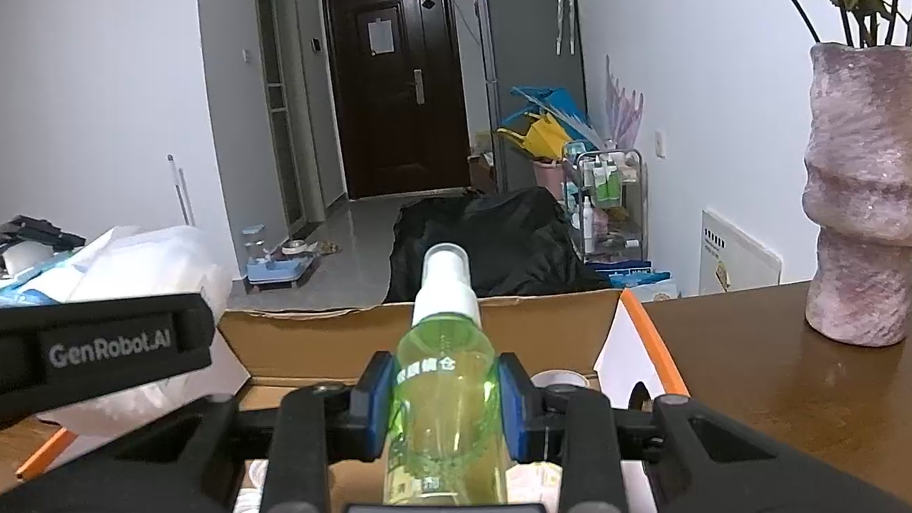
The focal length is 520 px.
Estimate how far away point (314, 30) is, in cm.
410.3
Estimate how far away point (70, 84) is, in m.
2.33
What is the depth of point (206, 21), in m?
2.36
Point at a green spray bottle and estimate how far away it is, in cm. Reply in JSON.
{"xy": [448, 408], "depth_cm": 11.2}
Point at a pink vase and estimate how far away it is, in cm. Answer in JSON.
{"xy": [870, 194], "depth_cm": 28.1}
